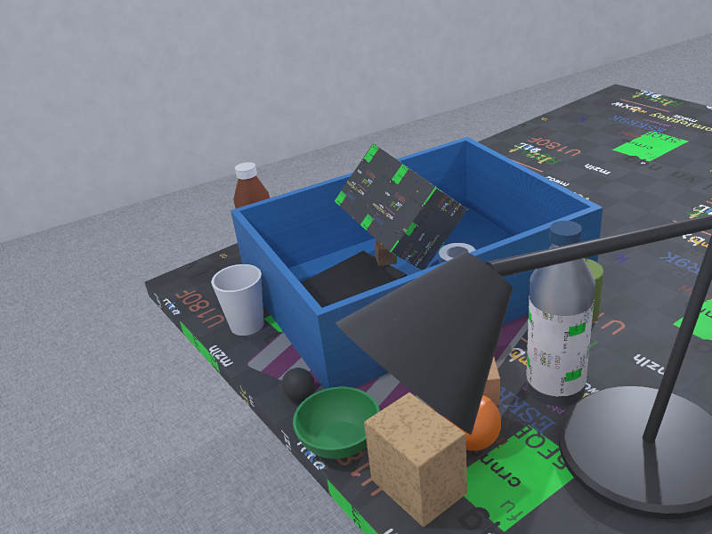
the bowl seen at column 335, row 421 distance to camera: 79.3 cm
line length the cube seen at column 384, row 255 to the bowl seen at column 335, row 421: 26.7 cm
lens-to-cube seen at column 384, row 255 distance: 97.3 cm
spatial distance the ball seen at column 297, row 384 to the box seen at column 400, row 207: 25.8 cm
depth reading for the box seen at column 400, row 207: 89.8 cm
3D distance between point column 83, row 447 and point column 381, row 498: 150.2 cm
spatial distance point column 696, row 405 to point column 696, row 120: 83.9 cm
